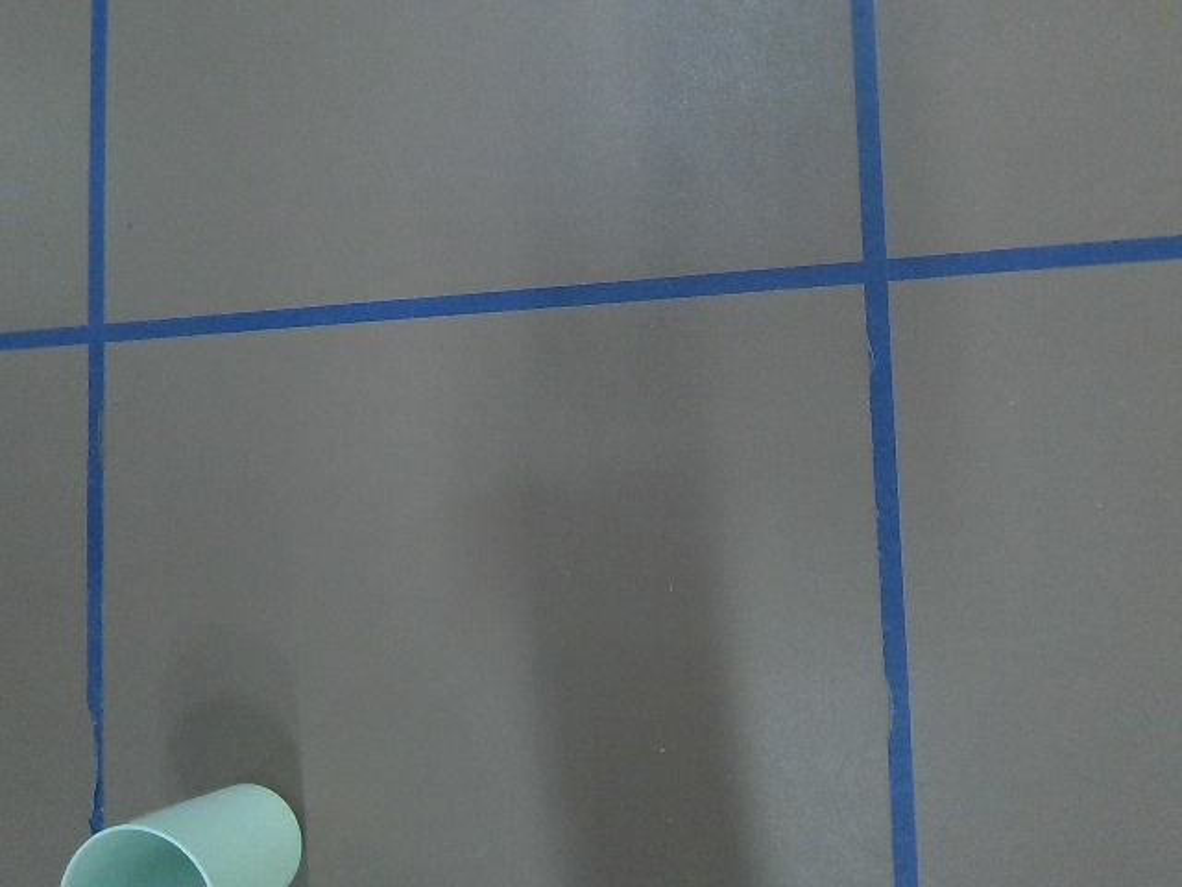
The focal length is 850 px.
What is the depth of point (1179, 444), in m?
0.36
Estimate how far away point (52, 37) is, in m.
0.47
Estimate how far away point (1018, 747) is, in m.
0.36
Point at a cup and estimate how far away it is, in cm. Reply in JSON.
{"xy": [231, 836], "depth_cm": 37.1}
